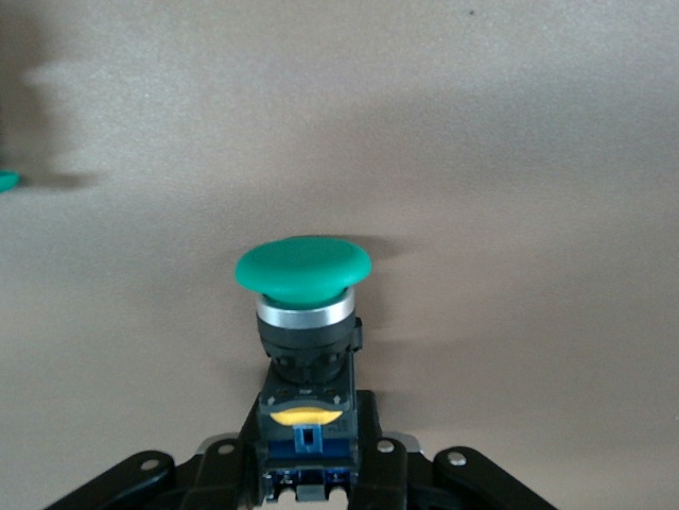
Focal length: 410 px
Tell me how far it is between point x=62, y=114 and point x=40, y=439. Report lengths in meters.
0.125 meters
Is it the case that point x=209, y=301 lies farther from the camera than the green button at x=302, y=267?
Yes
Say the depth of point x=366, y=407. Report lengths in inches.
5.7 inches
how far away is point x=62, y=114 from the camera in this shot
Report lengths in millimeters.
124 millimeters
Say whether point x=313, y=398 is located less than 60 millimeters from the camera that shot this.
No
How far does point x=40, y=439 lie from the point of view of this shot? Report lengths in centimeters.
16.0 centimeters
